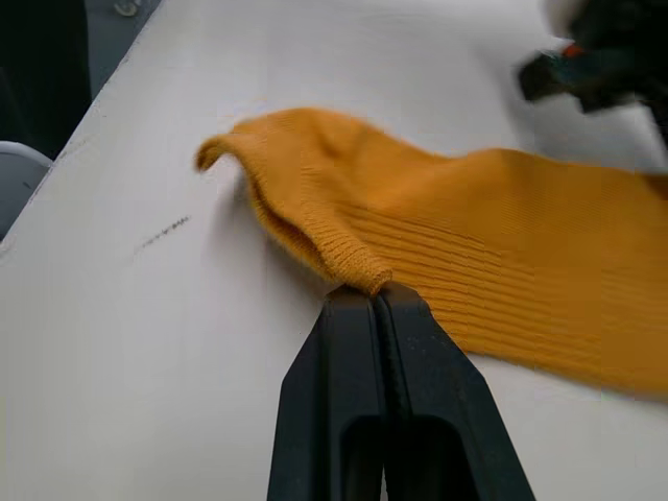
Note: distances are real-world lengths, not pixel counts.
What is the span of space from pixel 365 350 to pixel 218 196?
8.2cm

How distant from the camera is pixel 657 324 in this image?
0.426 ft

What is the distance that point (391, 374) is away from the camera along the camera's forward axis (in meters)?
0.063

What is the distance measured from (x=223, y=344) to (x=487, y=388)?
0.066 m

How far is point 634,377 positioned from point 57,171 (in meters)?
0.187

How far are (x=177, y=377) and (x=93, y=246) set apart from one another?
0.047 metres

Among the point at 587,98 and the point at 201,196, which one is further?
the point at 587,98

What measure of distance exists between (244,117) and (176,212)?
0.049 metres

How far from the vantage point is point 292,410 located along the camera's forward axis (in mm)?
61

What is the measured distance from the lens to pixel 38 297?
105mm

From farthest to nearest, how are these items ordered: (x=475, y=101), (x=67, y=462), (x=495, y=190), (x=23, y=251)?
(x=475, y=101) → (x=495, y=190) → (x=23, y=251) → (x=67, y=462)

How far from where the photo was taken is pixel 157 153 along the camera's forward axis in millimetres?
138

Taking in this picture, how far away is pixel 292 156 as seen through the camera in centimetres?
13.2

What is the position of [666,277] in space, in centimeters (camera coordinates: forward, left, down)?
(14.1, -11.6, 1.0)

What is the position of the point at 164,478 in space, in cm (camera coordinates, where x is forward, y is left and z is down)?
(8.6, 3.6, 4.9)

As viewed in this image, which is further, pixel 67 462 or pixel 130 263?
pixel 130 263

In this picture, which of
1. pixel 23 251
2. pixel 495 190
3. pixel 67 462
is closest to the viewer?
pixel 67 462

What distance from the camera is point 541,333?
123 millimetres

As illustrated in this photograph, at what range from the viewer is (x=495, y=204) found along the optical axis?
0.143m

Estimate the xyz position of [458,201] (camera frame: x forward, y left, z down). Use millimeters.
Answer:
(139, -43, -16)

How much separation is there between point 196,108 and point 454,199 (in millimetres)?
100

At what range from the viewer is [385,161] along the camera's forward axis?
149 millimetres

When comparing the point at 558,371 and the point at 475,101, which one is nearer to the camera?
the point at 558,371
